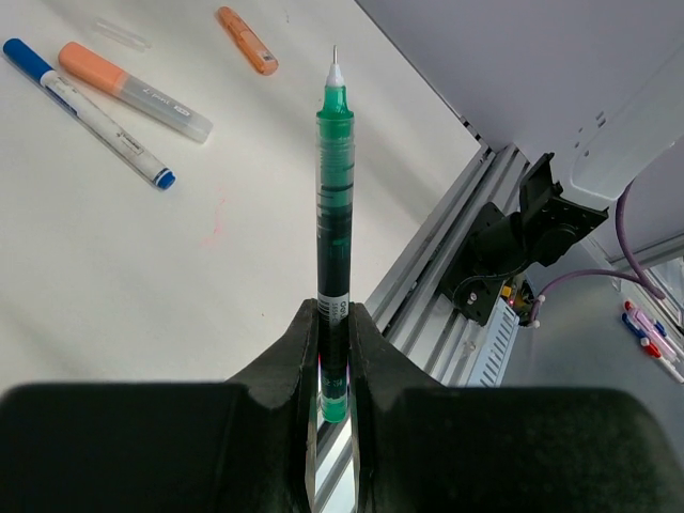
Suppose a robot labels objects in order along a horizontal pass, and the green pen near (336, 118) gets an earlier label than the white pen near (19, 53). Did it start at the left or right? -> Right.
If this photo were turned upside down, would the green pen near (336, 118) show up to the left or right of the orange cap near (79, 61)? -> Left.
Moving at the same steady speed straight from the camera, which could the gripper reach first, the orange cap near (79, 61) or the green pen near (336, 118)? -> The green pen.
